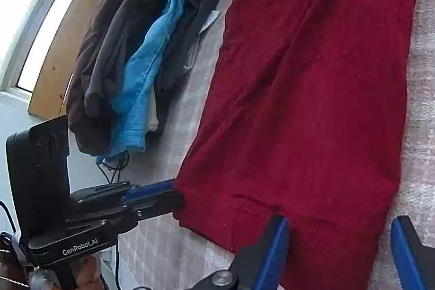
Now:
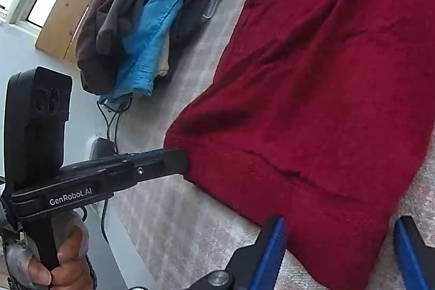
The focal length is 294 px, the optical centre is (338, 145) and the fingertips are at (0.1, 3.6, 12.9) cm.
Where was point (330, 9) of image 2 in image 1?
[288, 44]
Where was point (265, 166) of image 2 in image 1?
[252, 204]
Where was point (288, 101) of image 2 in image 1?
[262, 139]
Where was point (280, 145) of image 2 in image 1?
[263, 182]
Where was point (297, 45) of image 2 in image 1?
[266, 84]
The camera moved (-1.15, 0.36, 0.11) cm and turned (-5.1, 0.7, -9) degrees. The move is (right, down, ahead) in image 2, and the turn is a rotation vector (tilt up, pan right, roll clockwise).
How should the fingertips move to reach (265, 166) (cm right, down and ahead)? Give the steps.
In image 1: (252, 204)
Lens distortion: too large to triangulate
Estimated depth ≈ 16.2 cm
Right of the camera = (x - centre x) * depth / focal length = (265 - 338) * 16.2 / 294 = -4.0 cm
Down from the camera = (y - centre y) * depth / focal length = (166 - 145) * 16.2 / 294 = 1.2 cm
From the fingertips = (right, down, depth) - fingertips = (-4.0, 1.2, 16.2) - (0.1, 3.6, 12.9) = (-4.1, -2.4, 3.3) cm
If I closed now, would that point be between the fingertips? no
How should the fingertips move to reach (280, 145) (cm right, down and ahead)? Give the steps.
In image 1: (263, 182)
Lens distortion: too large to triangulate
Estimated depth ≈ 16.0 cm
Right of the camera = (x - centre x) * depth / focal length = (280 - 338) * 16.0 / 294 = -3.2 cm
Down from the camera = (y - centre y) * depth / focal length = (145 - 145) * 16.0 / 294 = 0.0 cm
From the fingertips = (right, down, depth) - fingertips = (-3.2, 0.0, 16.0) - (0.1, 3.6, 12.9) = (-3.3, -3.6, 3.1) cm
If I closed now, would that point be between the fingertips? no
